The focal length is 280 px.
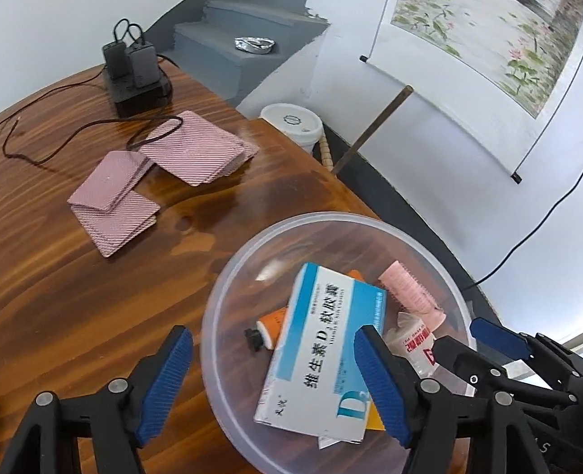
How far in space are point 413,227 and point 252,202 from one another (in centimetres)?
106.1

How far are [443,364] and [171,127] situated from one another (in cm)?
32.9

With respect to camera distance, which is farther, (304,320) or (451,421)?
(304,320)

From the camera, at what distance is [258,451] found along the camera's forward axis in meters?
0.123

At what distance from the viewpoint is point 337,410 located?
13.8 centimetres

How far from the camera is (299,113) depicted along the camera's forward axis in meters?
1.253

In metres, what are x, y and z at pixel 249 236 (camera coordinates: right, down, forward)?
(-0.038, 0.000, 0.250)

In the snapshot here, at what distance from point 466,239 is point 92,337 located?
46.58 inches

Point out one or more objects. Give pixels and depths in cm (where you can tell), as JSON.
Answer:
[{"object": "pink roller", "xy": [409, 293], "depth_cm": 22.0}, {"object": "clear plastic bowl", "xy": [231, 408]}, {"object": "black charger", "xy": [136, 78], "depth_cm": 31.0}, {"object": "plastic bag", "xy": [416, 345], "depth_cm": 18.0}]

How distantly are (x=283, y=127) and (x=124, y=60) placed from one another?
86.8 centimetres

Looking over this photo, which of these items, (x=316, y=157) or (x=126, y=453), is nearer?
(x=126, y=453)

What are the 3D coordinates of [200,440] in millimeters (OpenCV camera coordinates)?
(-60, 138, 143)

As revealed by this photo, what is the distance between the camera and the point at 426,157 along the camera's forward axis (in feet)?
3.248

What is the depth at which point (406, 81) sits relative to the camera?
89.8 centimetres

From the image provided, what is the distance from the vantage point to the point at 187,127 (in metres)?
0.274

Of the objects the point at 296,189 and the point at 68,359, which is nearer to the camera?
the point at 68,359

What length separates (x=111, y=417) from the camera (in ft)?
0.165

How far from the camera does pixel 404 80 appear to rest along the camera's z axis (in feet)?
2.957
